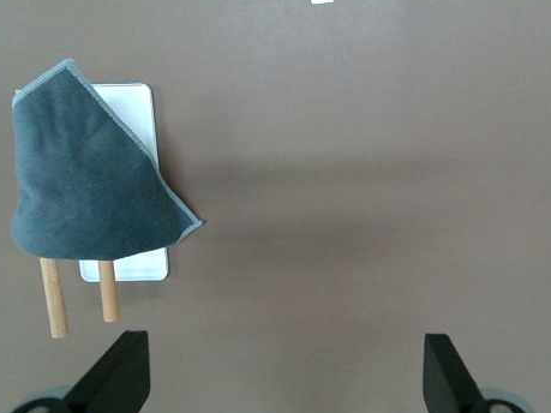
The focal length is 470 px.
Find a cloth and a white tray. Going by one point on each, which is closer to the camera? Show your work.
Cloth: at (96, 199), depth ~ 44.6 cm
White tray: at (131, 103), depth ~ 54.0 cm
Depths: 44.6 < 54.0
Closer to the camera: cloth
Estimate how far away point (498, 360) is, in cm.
62.1
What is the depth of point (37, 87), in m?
0.408
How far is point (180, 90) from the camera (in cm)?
54.2
